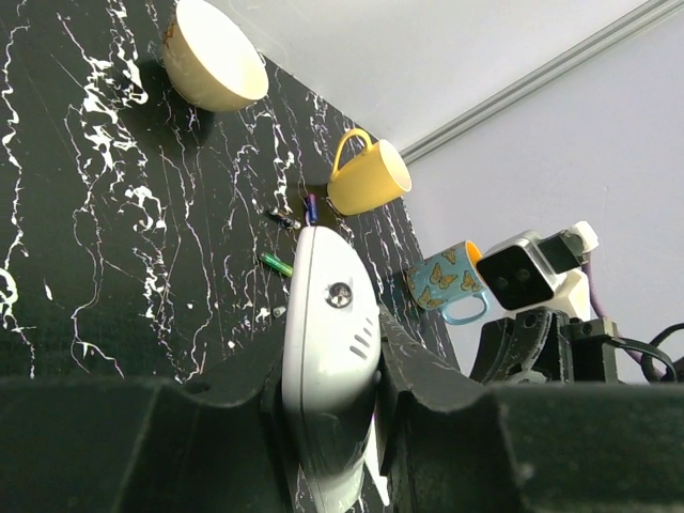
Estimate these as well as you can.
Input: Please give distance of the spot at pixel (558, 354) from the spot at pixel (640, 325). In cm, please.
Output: approximately 57.4 centimeters
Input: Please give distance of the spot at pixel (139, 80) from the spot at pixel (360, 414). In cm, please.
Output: approximately 42.1 centimeters
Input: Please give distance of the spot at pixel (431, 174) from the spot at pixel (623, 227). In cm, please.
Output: approximately 38.3 centimeters
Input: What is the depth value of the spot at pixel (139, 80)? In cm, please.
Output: approximately 39.7 centimeters
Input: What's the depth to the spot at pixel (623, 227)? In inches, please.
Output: approximately 27.3 inches
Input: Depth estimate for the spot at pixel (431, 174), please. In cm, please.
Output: approximately 92.2 centimeters
